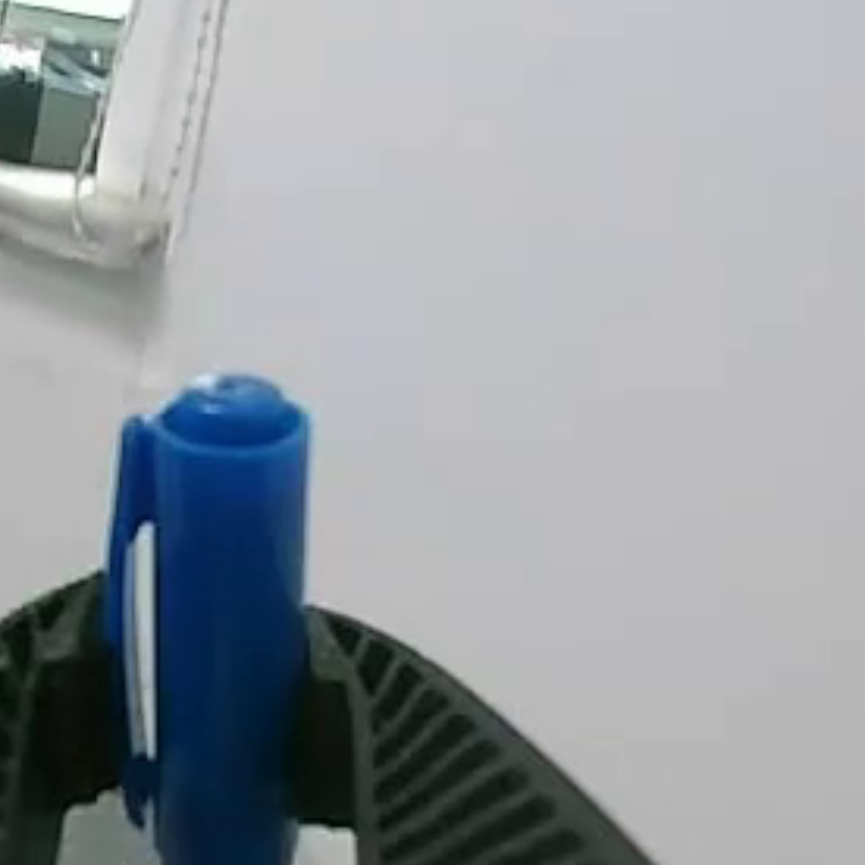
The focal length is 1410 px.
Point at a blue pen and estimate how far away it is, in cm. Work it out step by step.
Pixel: (214, 471)
Endpoints: (123, 731), (289, 735)
Size in pixels = √((289 − 123)² + (735 − 731)²) = 166 px
Physical size ≈ 1.4 cm
Distance from the camera = focal length × physical size / size in pixels = 1410 × 1.4 / 166 = 11.9 cm
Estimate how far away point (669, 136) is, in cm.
54.7
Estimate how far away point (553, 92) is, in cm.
58.1
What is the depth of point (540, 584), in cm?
57.2
